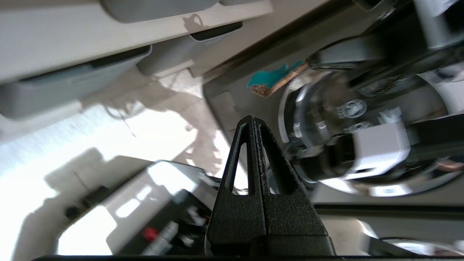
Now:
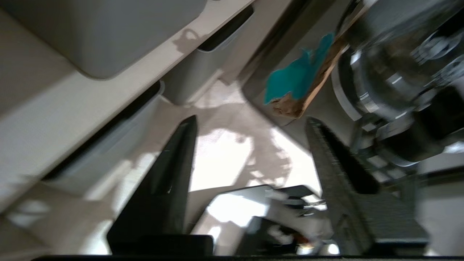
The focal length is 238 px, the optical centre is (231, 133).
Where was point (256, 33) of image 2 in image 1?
[236, 45]
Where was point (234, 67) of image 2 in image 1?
[204, 64]
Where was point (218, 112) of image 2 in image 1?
[176, 96]
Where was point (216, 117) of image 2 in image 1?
[173, 100]
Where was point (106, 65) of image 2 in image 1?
[128, 11]
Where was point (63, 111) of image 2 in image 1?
[78, 29]
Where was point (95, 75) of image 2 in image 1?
[114, 14]
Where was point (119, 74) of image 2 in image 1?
[131, 23]
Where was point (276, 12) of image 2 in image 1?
[257, 36]
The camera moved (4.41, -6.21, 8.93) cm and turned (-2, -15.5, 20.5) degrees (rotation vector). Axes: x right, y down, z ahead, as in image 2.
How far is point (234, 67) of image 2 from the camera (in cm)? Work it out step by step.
In image 1: (204, 64)
Lens distortion: small
Without the rotation = (204, 64) rotated by (2, 15.5, -20.5) degrees = (243, 58)
Parallax in x = 243 - 234 = 9 px, too small to triangulate
Estimated depth ≈ 84.9 cm
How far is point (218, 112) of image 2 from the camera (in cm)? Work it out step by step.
In image 1: (176, 96)
Lens distortion: small
Without the rotation = (176, 96) rotated by (2, 15.5, -20.5) degrees = (229, 99)
Parallax in y = 99 - 112 = -13 px
Pixels from centre = 99 - 133 = -34 px
Depth = (focal length × move down - pixels from centre × move ahead) / parallax = (238 × (-6.21) - (-34) × 8.93) / (-13) = (-1477.98 - (-303.62)) / (-13) = -1174.36 / (-13) = 90.3 cm
